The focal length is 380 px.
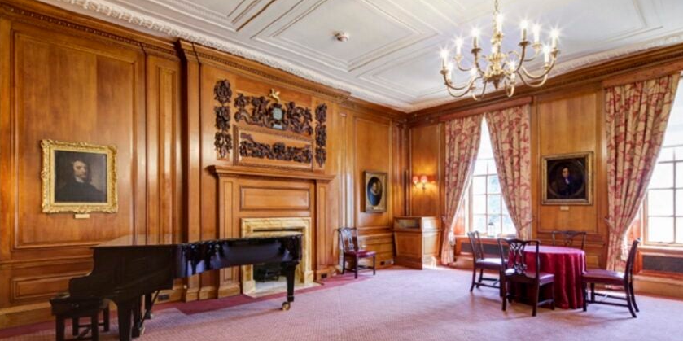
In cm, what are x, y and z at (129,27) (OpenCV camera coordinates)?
(-258, -174, 462)

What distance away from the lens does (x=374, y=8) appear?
436 centimetres

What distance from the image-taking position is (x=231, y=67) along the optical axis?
553 centimetres

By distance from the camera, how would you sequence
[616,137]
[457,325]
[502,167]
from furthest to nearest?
[502,167]
[616,137]
[457,325]

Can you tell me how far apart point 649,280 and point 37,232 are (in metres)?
7.80

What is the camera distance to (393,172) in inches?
330

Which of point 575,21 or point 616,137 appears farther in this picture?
point 616,137

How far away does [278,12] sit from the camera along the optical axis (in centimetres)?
446

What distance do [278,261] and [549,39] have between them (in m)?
4.54

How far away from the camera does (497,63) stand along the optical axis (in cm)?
368

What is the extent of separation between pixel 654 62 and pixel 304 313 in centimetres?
595

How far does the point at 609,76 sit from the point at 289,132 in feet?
16.6

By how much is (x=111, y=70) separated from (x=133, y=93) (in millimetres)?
343

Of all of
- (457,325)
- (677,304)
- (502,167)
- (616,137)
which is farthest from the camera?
(502,167)

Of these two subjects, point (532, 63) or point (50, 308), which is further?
point (532, 63)

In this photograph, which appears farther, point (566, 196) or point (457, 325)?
point (566, 196)

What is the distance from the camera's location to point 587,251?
237 inches

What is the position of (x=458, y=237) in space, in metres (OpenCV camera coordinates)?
(2.40, 1.37, 7.82)

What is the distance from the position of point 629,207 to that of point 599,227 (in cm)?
55

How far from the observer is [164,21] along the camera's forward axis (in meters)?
4.60

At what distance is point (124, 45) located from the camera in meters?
4.72

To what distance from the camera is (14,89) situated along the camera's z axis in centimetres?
397

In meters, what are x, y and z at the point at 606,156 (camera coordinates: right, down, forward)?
(4.07, -0.21, 5.87)
